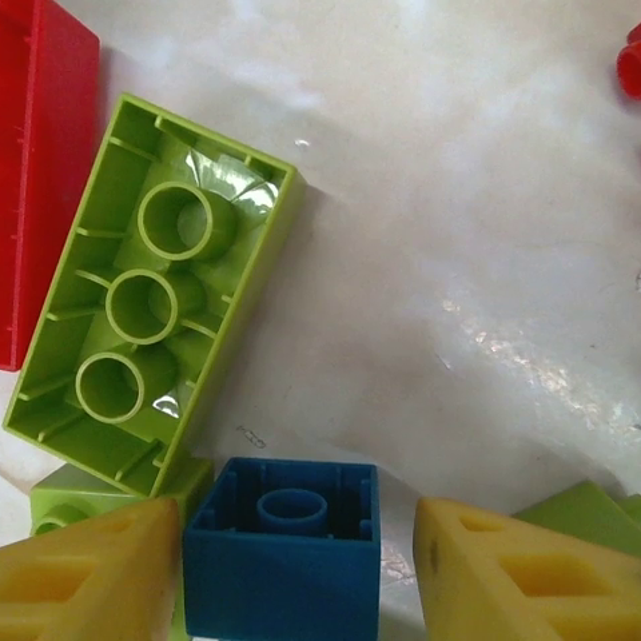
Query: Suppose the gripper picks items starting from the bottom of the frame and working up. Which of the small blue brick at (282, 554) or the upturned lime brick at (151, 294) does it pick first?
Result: the small blue brick
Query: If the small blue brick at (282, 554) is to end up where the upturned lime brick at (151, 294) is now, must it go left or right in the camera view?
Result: left
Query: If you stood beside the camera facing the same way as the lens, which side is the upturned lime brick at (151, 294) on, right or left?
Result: left
